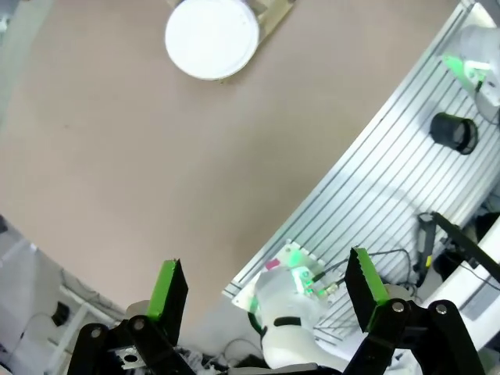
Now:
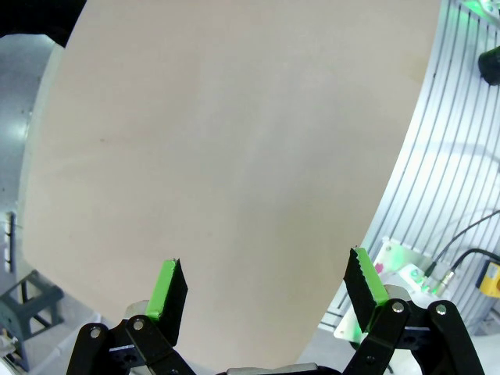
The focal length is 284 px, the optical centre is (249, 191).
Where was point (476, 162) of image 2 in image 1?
[391, 203]
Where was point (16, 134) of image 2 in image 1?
out of view
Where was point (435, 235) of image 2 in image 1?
[332, 250]
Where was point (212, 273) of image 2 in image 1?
[140, 245]
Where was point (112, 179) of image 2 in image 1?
[71, 156]
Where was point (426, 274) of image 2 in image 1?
[315, 279]
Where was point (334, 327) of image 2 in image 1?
[233, 296]
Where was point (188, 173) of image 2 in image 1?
[133, 169]
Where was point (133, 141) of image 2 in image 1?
[93, 130]
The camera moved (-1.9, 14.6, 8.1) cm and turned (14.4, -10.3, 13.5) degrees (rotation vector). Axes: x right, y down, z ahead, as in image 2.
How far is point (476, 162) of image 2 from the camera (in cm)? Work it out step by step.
Match in image 1: (391, 203)
Lens distortion: too large to triangulate
Depth ~ 47.3 cm
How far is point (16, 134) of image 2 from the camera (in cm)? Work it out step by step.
Match in image 1: out of view, so can't triangulate
Depth ~ 148.2 cm
